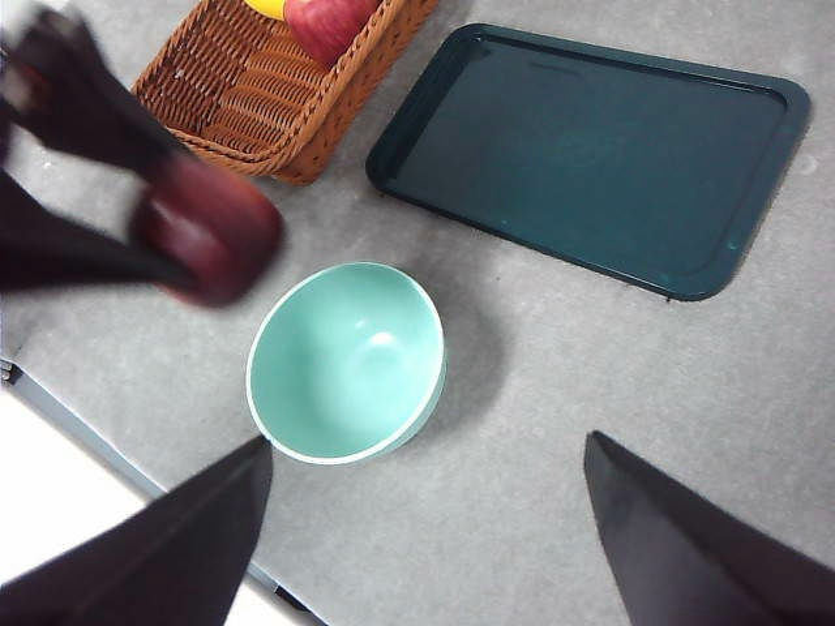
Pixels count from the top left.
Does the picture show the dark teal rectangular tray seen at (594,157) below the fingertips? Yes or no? No.
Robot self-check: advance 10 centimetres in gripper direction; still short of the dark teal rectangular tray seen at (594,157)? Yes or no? Yes.
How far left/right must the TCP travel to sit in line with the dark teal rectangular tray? 11.1 centimetres right.
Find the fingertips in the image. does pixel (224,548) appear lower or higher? Lower.
